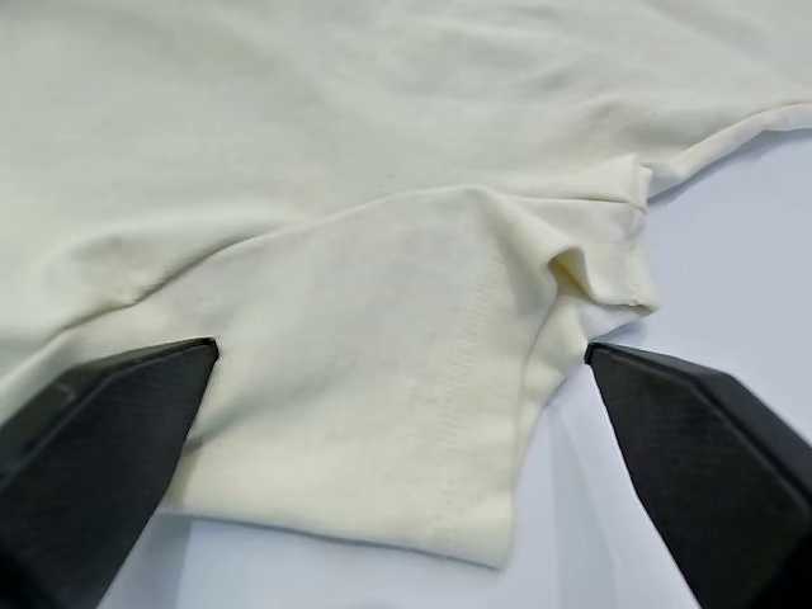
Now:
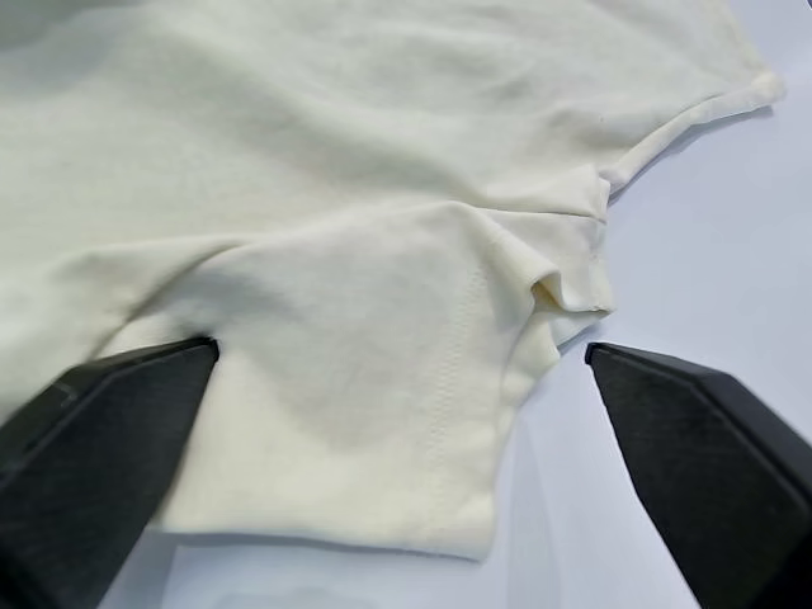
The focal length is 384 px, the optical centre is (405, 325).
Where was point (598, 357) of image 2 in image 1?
on the gripper
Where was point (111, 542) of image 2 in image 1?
on the gripper
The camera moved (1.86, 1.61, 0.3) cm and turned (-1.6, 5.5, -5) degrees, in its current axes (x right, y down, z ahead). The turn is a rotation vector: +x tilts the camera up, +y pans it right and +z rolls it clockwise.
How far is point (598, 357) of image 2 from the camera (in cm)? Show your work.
In image 1: it moves with the camera, so can't triangulate
Estimated depth ≈ 9.4 cm
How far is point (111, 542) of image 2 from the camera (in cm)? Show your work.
In image 1: it moves with the camera, so can't triangulate
Estimated depth ≈ 6.4 cm
